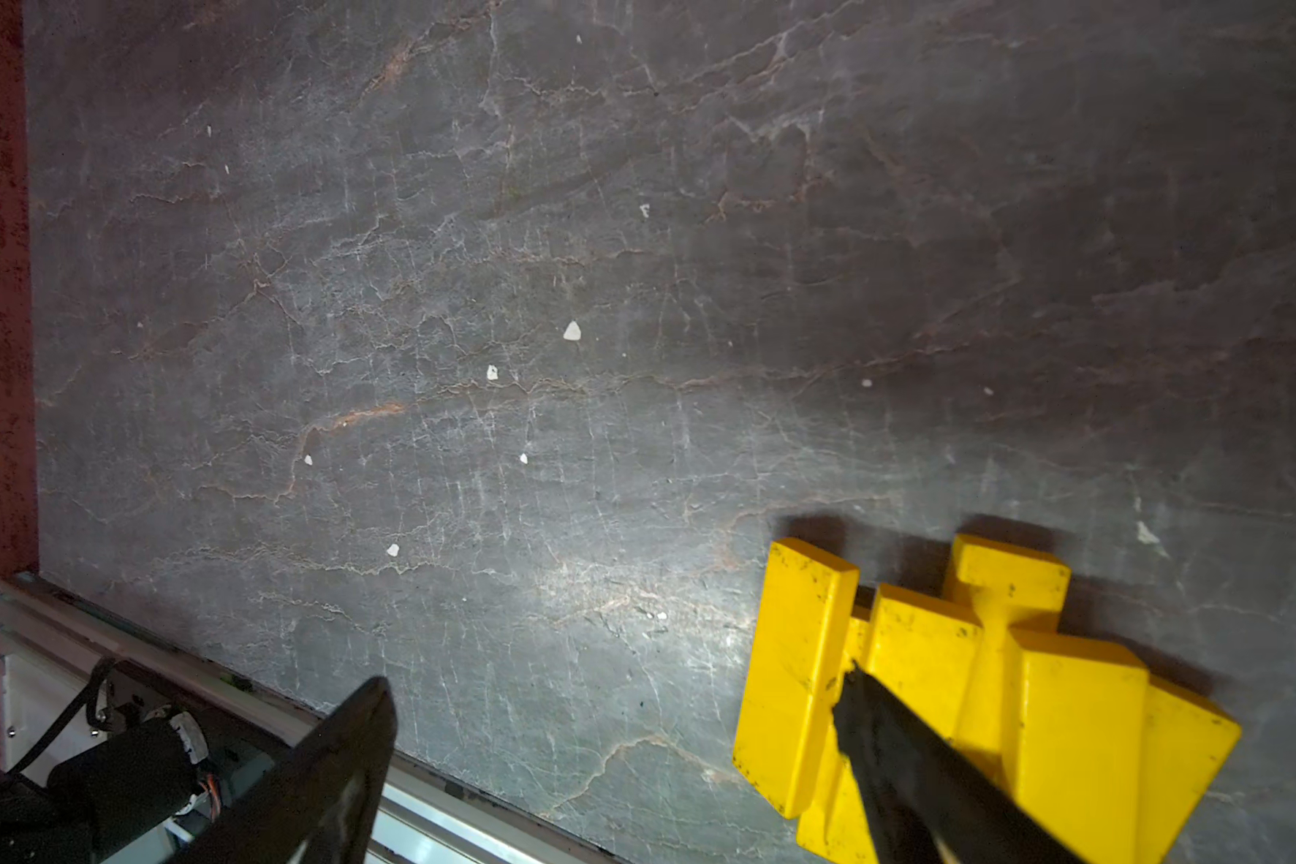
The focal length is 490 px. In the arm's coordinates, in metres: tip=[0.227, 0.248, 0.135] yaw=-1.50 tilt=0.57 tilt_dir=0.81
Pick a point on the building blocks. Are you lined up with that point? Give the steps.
Building blocks: at (984, 684)
Going straight down, the gripper lands at: (733, 544)
Error right in the picture ≈ 0.087 m
Error up in the picture ≈ -0.032 m
Picture right, in the arm's axes = (cos(yaw), sin(yaw)) = (cos(-1.50), sin(-1.50)) = (0.071, -0.997)
Picture up, in the arm's axes = (-sin(yaw), cos(yaw)) = (0.997, 0.071)
Move = error right × picture right + error up × picture up = 0.087 × (0.071, -0.997) + (-0.032) × (0.997, 0.071) = (-0.026, -0.089) m
Goal = tip + move = (0.227, 0.248) + (-0.026, -0.089) = (0.201, 0.159) m
Length of the move = √((-0.026)² + (-0.089)²) = 0.093 m
Lined up (within 0.02 m)? 0.093 ≥ 0.02, so no
